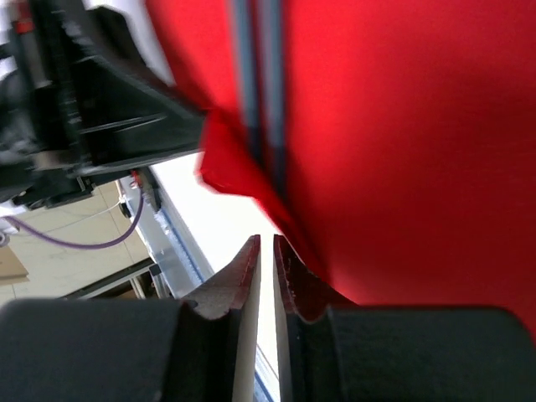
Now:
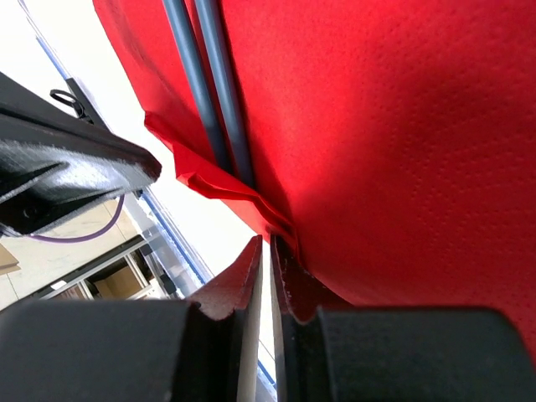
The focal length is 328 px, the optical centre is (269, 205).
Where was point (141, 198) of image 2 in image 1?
[160, 212]
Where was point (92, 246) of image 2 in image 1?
[99, 266]
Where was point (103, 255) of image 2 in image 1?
[109, 276]
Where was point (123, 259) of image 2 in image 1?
[129, 282]
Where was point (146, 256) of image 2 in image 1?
[154, 277]
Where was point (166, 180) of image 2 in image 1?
[189, 192]
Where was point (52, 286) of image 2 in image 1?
hidden
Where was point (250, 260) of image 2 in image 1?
on the gripper
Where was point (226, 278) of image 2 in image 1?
on the gripper
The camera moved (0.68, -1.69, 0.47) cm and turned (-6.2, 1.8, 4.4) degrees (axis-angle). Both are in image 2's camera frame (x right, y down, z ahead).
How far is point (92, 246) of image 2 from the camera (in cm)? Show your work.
Match in image 1: (99, 266)
Lens distortion: small
Without the rotation = (99, 266) rotated by (6.2, -1.8, -4.4) degrees = (92, 244)
Shift in y = 244 - 246 = -2 px, too small to triangulate
Depth: about 262.9 cm
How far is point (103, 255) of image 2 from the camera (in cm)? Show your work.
Match in image 1: (109, 276)
Lens distortion: small
Without the rotation = (109, 276) rotated by (6.2, -1.8, -4.4) degrees = (104, 253)
Shift in y = 253 - 255 = -2 px, too small to triangulate
Depth: about 263.0 cm
